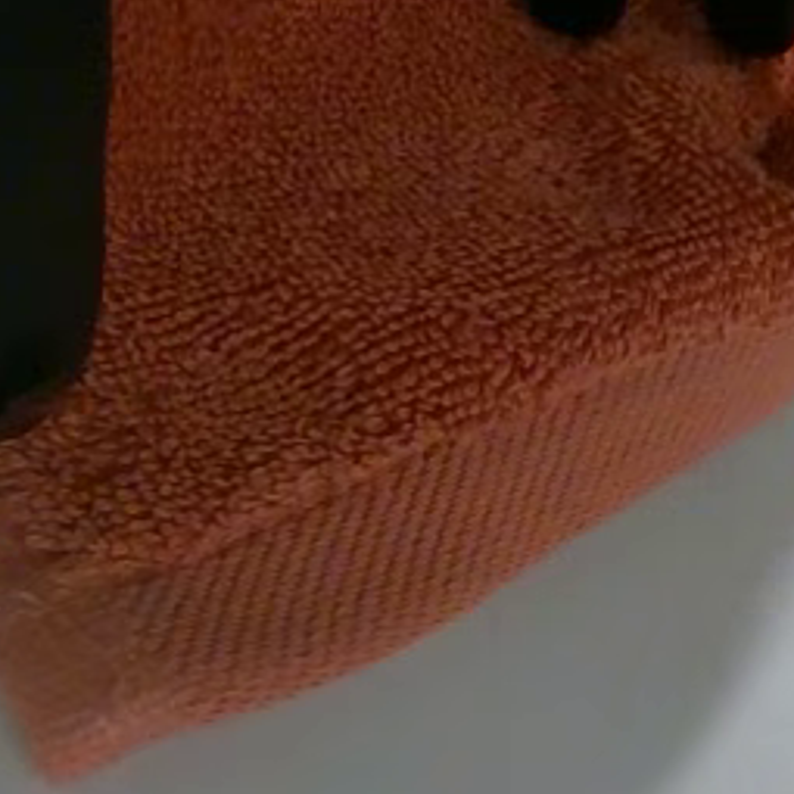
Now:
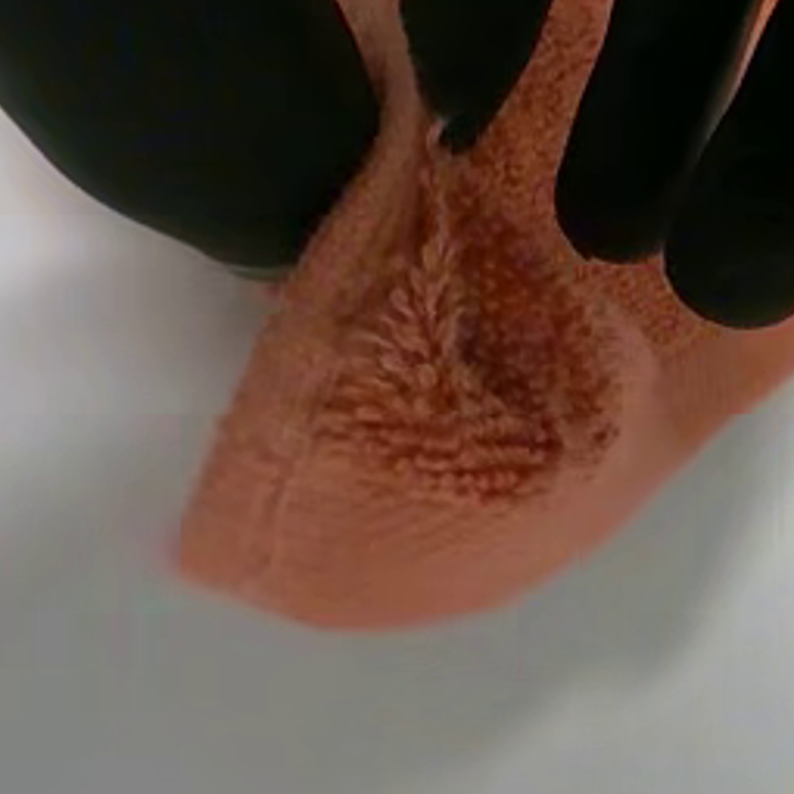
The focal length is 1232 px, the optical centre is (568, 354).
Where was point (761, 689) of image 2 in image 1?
out of view
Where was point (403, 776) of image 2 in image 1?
out of view
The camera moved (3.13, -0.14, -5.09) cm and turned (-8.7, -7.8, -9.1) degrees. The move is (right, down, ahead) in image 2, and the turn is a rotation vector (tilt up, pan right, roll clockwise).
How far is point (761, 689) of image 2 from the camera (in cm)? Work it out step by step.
Match in image 1: out of view, so can't triangulate
Depth by eye ≈ 18.2 cm
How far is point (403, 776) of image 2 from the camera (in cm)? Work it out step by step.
Match in image 1: out of view, so can't triangulate
Depth by eye ≈ 15.5 cm
